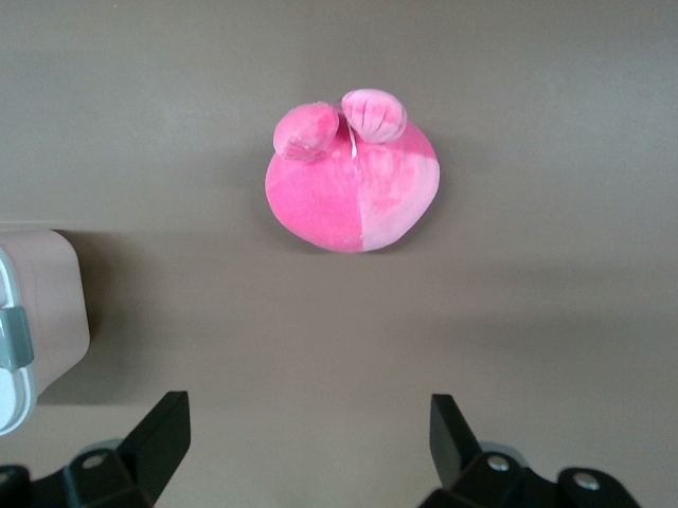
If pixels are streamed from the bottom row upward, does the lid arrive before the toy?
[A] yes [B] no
A
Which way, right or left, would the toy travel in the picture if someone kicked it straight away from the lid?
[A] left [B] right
B
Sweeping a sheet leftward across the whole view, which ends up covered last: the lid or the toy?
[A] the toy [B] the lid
B
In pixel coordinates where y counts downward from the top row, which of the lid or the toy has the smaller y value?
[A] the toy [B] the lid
A
